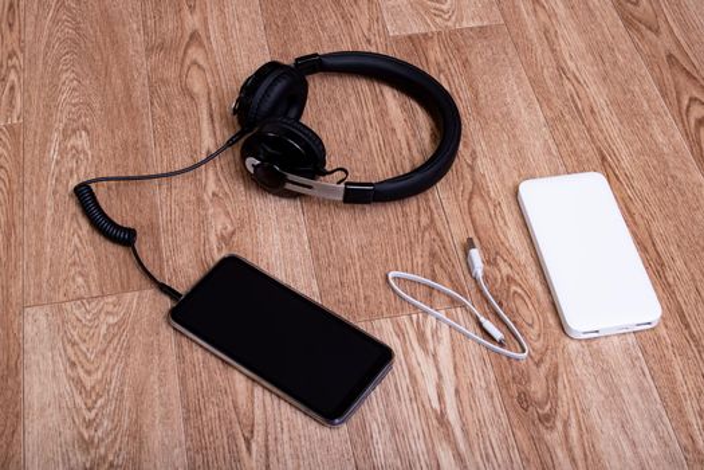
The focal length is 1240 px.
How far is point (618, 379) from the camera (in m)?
0.813
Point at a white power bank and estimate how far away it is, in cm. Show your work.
Pixel: (588, 255)
Edges: (549, 177), (626, 331)
Size in pixels = √((626 - 549)² + (331 - 177)²) = 172 px
Actual size ≈ 11.7 cm
Distance from the camera = focal length × actual size / size in pixels = 1240 × 11.7 / 172 = 84.3 cm
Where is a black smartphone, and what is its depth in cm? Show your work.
Pixel: (283, 339)
Edges: (192, 288), (372, 387)
Size in pixels = √((372 - 192)² + (387 - 288)²) = 205 px
Actual size ≈ 13.4 cm
Distance from the camera = focal length × actual size / size in pixels = 1240 × 13.4 / 205 = 81.1 cm
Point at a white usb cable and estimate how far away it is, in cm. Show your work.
Pixel: (483, 321)
Edges: (390, 271), (527, 347)
Size in pixels = √((527 - 390)² + (347 - 271)²) = 157 px
Actual size ≈ 10.6 cm
Distance from the camera = focal length × actual size / size in pixels = 1240 × 10.6 / 157 = 83.7 cm
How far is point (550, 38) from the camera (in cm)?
97.4
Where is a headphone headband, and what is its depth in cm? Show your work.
Pixel: (416, 91)
Edges: (356, 51), (435, 183)
Size in pixels = √((435 - 356)² + (183 - 51)²) = 154 px
Actual size ≈ 11.1 cm
Distance from the camera = focal length × actual size / size in pixels = 1240 × 11.1 / 154 = 89.4 cm
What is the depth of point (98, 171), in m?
0.886
